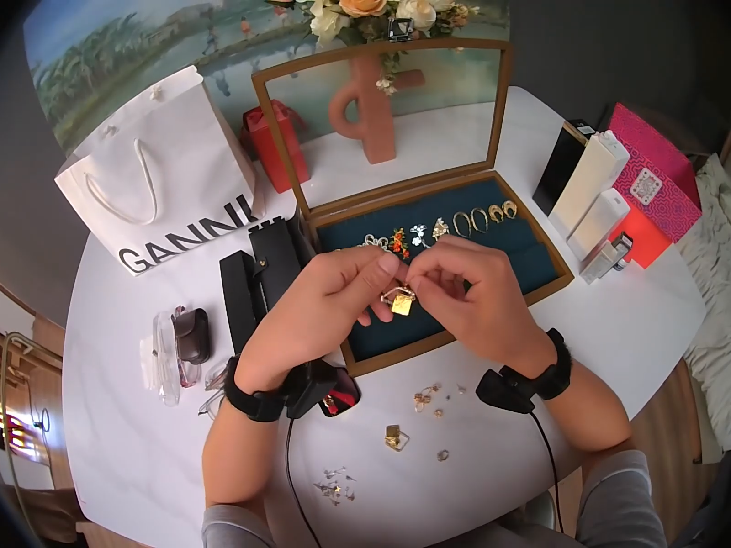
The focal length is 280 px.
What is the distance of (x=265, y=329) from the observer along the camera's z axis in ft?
0.653

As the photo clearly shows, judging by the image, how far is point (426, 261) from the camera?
0.222 meters

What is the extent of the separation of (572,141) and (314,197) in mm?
453

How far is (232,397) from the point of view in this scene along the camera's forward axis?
0.195 metres

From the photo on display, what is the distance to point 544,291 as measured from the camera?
360 millimetres

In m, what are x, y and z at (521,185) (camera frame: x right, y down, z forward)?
(0.306, -0.174, 0.474)

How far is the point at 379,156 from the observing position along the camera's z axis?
528mm

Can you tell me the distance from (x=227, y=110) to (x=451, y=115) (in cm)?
50.2

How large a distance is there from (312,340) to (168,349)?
0.371 m

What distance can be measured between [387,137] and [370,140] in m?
0.032

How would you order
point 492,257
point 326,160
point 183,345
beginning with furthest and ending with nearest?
1. point 326,160
2. point 183,345
3. point 492,257

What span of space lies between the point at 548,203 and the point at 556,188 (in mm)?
39

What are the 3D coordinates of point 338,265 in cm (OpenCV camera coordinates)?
(-2.0, -0.6, 20.7)

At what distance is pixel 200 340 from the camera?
0.356m

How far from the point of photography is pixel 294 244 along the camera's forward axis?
1.389ft

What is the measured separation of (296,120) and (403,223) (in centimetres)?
29.2

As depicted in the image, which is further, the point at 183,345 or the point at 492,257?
the point at 183,345

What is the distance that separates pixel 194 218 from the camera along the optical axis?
0.402m

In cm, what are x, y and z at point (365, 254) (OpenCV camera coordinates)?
(0.0, -1.5, 22.4)

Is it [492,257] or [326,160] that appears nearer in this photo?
[492,257]

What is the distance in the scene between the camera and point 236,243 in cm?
46.3

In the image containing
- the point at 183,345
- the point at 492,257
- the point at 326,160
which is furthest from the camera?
the point at 326,160
